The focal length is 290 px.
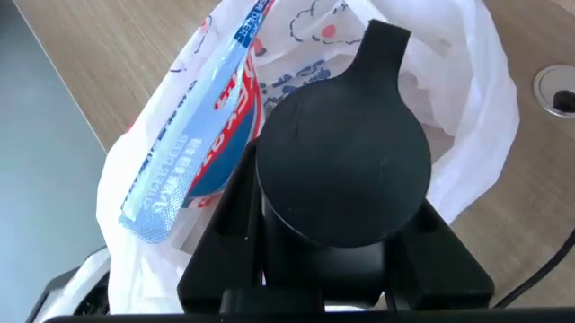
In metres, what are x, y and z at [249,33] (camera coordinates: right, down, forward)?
(-0.020, -0.068, 0.157)

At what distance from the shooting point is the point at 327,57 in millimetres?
295

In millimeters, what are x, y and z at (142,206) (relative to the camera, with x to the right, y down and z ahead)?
(-63, 21, 128)

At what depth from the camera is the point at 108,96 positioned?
0.308m

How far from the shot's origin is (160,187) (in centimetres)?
13.2

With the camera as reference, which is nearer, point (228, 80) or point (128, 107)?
point (228, 80)

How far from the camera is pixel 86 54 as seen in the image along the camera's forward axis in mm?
328

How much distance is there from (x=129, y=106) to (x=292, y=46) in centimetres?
17.9

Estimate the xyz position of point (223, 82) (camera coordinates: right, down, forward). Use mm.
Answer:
(-32, -38, 148)

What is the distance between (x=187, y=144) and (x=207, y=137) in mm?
10

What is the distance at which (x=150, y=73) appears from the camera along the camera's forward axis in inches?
12.29

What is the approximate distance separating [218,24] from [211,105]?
0.128 m

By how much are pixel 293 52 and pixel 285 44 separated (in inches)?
0.44

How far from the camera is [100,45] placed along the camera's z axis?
1.082 feet

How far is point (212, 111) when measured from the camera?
5.72 inches

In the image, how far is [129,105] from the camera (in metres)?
0.303

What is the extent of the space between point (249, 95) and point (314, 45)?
115 mm

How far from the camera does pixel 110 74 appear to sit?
0.316 m

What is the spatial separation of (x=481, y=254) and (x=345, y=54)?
8.56 inches
